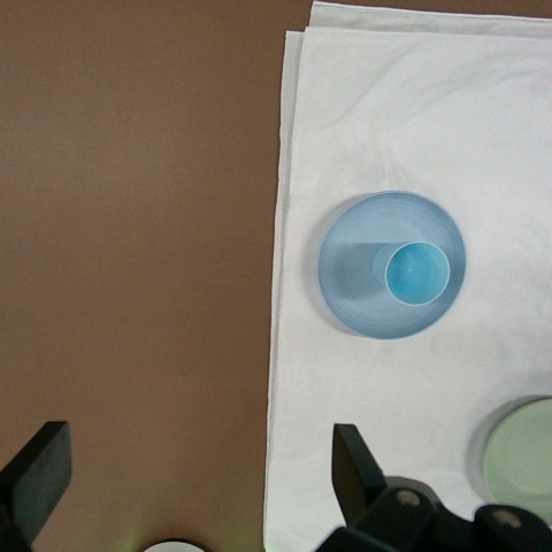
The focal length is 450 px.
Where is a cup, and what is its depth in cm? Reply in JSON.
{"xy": [416, 271], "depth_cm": 57.0}
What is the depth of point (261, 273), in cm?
61.3
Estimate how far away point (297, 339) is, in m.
0.62
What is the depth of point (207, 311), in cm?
62.2
